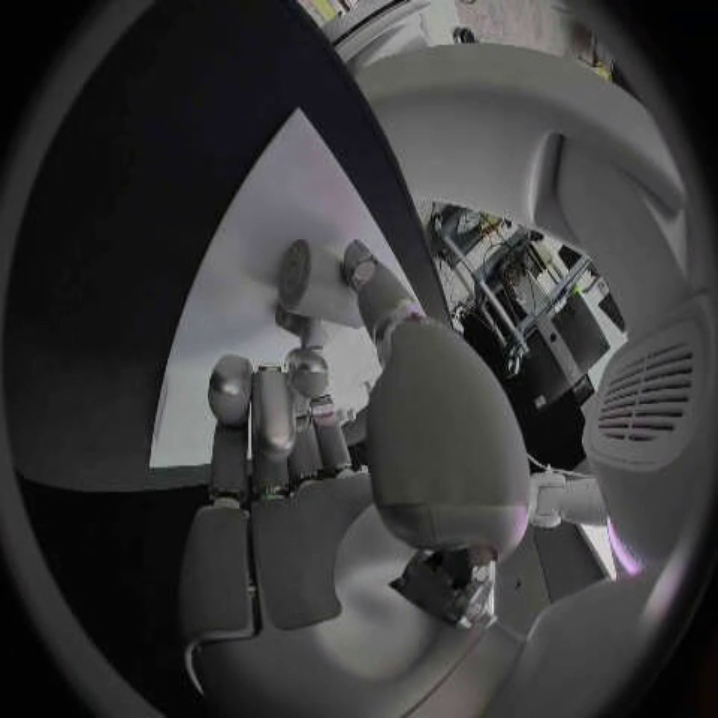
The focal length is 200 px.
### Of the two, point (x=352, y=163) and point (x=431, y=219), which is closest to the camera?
The nearer one is point (x=352, y=163).

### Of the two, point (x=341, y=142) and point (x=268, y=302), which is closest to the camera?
The nearer one is point (x=341, y=142).

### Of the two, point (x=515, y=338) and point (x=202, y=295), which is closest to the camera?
The nearer one is point (x=202, y=295).

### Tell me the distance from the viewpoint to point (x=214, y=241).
It's roughly 0.082 meters from the lens.

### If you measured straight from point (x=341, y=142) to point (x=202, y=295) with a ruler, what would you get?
My estimate is 0.102 meters.

